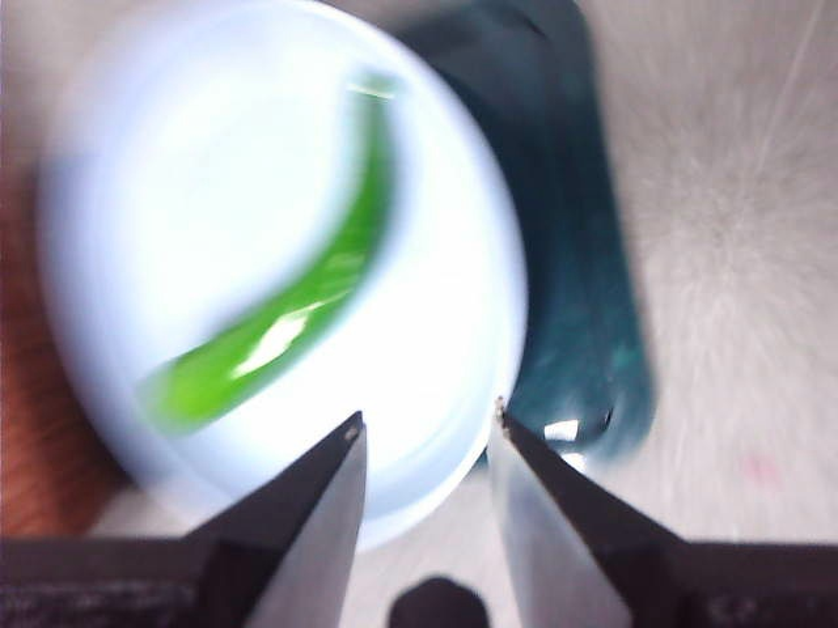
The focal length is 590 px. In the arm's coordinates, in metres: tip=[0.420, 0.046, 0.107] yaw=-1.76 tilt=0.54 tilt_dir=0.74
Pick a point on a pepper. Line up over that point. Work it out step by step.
Pepper: at (283, 308)
Where the gripper would land: (544, 384)
Offset right in the image ≈ -0.089 m
Offset up in the image ≈ 0.025 m
Image right, in the arm's axes = (cos(yaw), sin(yaw)) = (cos(-1.76), sin(-1.76)) = (-0.188, -0.982)
Image up, in the arm's axes = (-sin(yaw), cos(yaw)) = (0.982, -0.188)
Move = offset right × image right + offset up × image up = -0.089 × (-0.188, -0.982) + 0.025 × (0.982, -0.188) = (0.041, 0.083) m
Target = tip + move = (0.420, 0.046) + (0.041, 0.083) = (0.461, 0.129) m
Length of the move = √(0.041² + 0.083²) = 0.093 m
Already lined up (within 0.02 m)? 0.093 ≥ 0.02, so no
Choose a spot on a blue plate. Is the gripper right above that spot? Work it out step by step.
Blue plate: at (431, 249)
Where the gripper would land: (544, 384)
Offset right in the image ≈ -0.040 m
Offset up in the image ≈ 0.046 m
Image right, in the arm's axes = (cos(yaw), sin(yaw)) = (cos(-1.76), sin(-1.76)) = (-0.188, -0.982)
Image up, in the arm's axes = (-sin(yaw), cos(yaw)) = (0.982, -0.188)
Move = offset right × image right + offset up × image up = -0.040 × (-0.188, -0.982) + 0.046 × (0.982, -0.188) = (0.053, 0.031) m
Target = tip + move = (0.420, 0.046) + (0.053, 0.031) = (0.473, 0.077) m
Length of the move = √(0.053² + 0.031²) = 0.061 m
Lined up (within 0.02 m)? 0.061 ≥ 0.02, so no
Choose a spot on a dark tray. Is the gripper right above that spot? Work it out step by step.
Dark tray: at (582, 261)
Where the gripper would land: (544, 384)
Offset right in the image ≈ 0.012 m
Offset up in the image ≈ 0.043 m
Image right, in the arm's axes = (cos(yaw), sin(yaw)) = (cos(-1.76), sin(-1.76)) = (-0.188, -0.982)
Image up, in the arm's axes = (-sin(yaw), cos(yaw)) = (0.982, -0.188)
Move = offset right × image right + offset up × image up = 0.012 × (-0.188, -0.982) + 0.043 × (0.982, -0.188) = (0.040, -0.020) m
Target = tip + move = (0.420, 0.046) + (0.040, -0.020) = (0.460, 0.026) m
Length of the move = √(0.040² + (-0.020)²) = 0.045 m
Lined up (within 0.02 m)? 0.045 ≥ 0.02, so no
